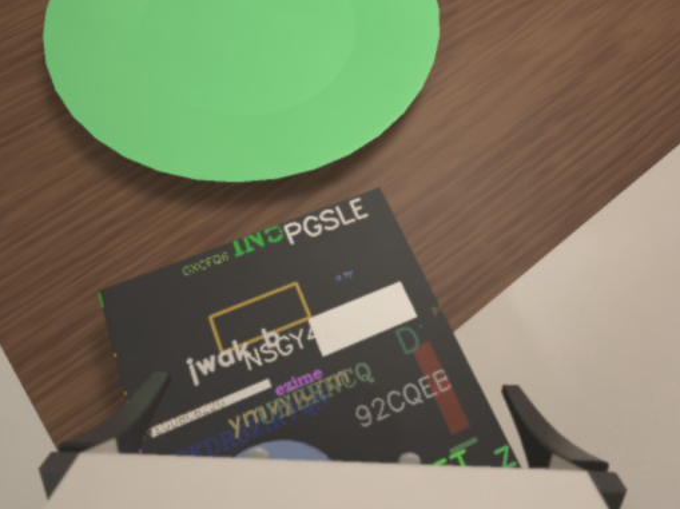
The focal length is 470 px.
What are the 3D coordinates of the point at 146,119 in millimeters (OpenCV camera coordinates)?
(-110, -76, 267)

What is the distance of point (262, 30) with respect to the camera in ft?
0.990

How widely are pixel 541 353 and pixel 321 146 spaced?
15.9cm

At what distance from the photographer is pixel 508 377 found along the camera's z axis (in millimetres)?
235

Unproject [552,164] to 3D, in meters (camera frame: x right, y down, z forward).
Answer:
(0.125, -0.053, 0.278)

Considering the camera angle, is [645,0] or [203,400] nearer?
[203,400]

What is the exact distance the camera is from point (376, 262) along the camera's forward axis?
0.223 metres

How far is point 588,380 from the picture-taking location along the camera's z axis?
23.6 centimetres

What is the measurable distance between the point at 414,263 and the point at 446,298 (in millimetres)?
37

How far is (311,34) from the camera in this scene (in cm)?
30.2

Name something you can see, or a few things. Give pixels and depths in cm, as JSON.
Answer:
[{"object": "book", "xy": [305, 348], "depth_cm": 20.8}, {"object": "plate", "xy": [238, 76], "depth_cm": 28.9}]

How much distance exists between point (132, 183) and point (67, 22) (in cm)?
11.4

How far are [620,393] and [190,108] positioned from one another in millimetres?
278

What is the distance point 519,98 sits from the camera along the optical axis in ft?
0.963

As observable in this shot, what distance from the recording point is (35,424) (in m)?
0.222

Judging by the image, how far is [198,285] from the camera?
0.217 metres

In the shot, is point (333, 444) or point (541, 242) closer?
point (333, 444)

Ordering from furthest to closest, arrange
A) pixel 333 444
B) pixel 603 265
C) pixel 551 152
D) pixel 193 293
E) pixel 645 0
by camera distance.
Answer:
pixel 645 0 > pixel 551 152 > pixel 603 265 > pixel 193 293 > pixel 333 444
